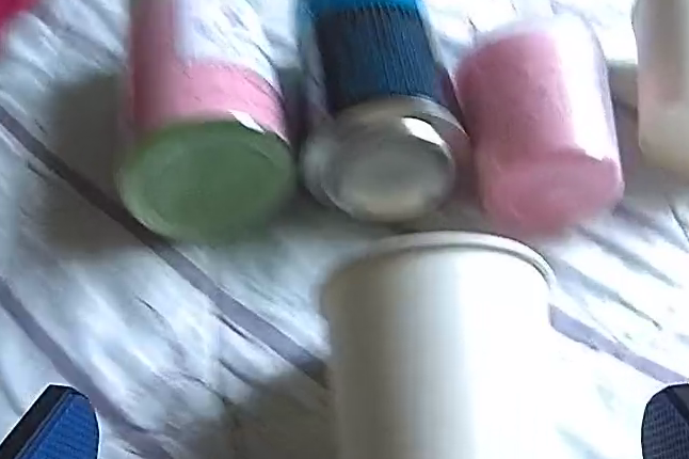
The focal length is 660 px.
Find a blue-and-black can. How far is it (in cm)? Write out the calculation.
Position in the image: (382, 131)
Edges: (304, 89), (450, 85)
Apparent size = √((450 − 304)² + (89 − 85)²) = 146 px
True size ≈ 5.6 cm
Depth = focal length × true size / apparent size = 660 × 5.6 / 146 = 25.3 cm
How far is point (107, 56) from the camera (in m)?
0.342
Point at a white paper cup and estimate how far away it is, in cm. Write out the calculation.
Position in the image: (442, 325)
Edges: (335, 413), (549, 397)
Apparent size = √((549 − 335)² + (413 − 397)²) = 215 px
True size ≈ 5.9 cm
Depth = focal length × true size / apparent size = 660 × 5.9 / 215 = 18.1 cm
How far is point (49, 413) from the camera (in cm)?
9.5
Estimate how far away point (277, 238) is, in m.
0.263
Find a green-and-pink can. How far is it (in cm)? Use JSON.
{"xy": [205, 170], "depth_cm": 23.4}
